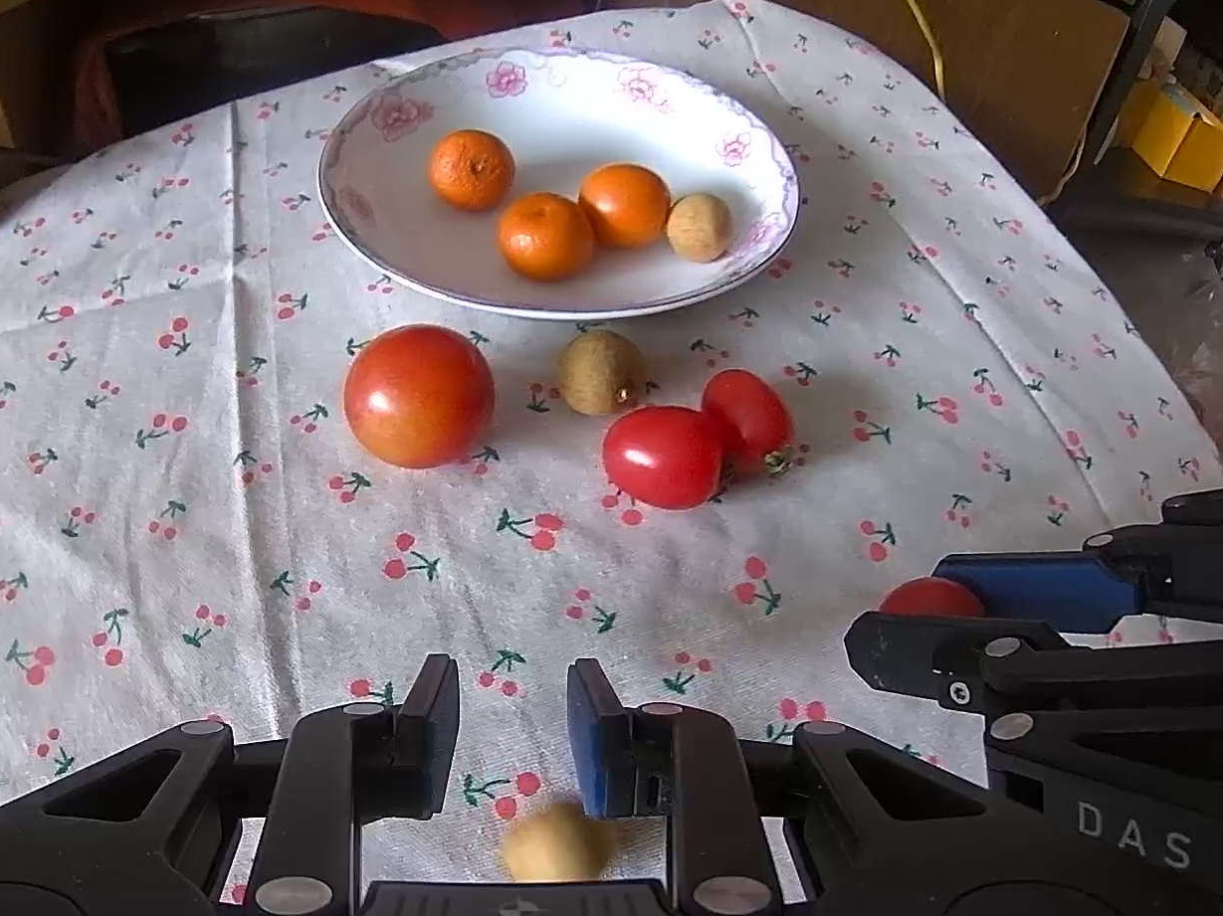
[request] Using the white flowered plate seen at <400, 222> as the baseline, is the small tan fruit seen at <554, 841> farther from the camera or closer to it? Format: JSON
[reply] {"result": "closer"}
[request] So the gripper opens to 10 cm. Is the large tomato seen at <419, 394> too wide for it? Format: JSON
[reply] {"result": false}
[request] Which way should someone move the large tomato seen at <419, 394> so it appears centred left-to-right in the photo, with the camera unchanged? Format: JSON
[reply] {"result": "right"}
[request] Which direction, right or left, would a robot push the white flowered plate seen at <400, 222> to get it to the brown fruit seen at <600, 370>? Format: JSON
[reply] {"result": "right"}
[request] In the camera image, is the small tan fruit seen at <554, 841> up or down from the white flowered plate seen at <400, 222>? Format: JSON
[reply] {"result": "down"}
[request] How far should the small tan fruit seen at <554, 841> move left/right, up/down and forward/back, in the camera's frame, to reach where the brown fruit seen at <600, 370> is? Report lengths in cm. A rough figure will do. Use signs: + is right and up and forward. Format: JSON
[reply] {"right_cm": 2, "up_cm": 12, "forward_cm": 6}
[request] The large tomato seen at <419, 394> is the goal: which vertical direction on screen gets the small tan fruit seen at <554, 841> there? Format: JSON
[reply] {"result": "up"}
